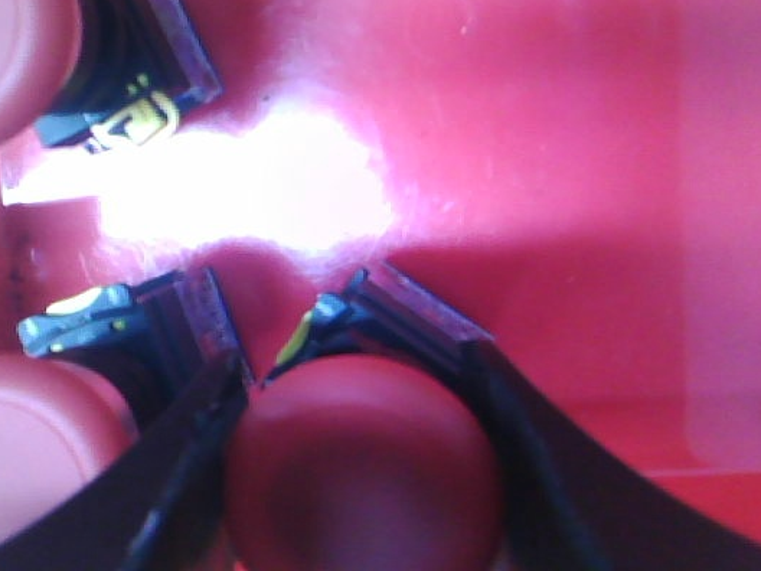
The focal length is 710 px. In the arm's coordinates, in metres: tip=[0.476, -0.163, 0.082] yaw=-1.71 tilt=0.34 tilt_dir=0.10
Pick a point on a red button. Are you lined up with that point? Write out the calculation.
Red button: pixel (363, 465)
Spot straight below the gripper: (365, 403)
Offset right in the image ~ 0.002 m
Offset up in the image ~ 0.002 m
Image right, in the arm's axes = (cos(yaw), sin(yaw)) = (cos(-1.71), sin(-1.71)) = (-0.139, -0.990)
Image up, in the arm's axes = (-sin(yaw), cos(yaw)) = (0.990, -0.139)
Move = offset right * image right + offset up * image up = 0.002 * (-0.139, -0.990) + 0.002 * (0.990, -0.139) = (0.002, -0.002) m
New position = tip + move = (0.476, -0.163) + (0.002, -0.002) = (0.478, -0.165) m
Distance to move = sqrt(0.002**2 + (-0.002)**2) = 0.003 m
Lined up (within 0.02 m)? 0.003 < 0.02, so yes
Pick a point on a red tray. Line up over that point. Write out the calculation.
Red tray: pixel (581, 95)
Spot straight below the gripper: (365, 403)
Offset right in the image ~ 0.047 m
Offset up in the image ~ 0.055 m
Image right, in the arm's axes = (cos(yaw), sin(yaw)) = (cos(-1.71), sin(-1.71)) = (-0.139, -0.990)
Image up, in the arm's axes = (-sin(yaw), cos(yaw)) = (0.990, -0.139)
Move = offset right * image right + offset up * image up = 0.047 * (-0.139, -0.990) + 0.055 * (0.990, -0.139) = (0.048, -0.054) m
New position = tip + move = (0.476, -0.163) + (0.048, -0.054) = (0.524, -0.217) m
Distance to move = sqrt(0.048**2 + (-0.054)**2) = 0.072 m
Lined up already (within 0.02 m)? 0.072 >= 0.02, so no
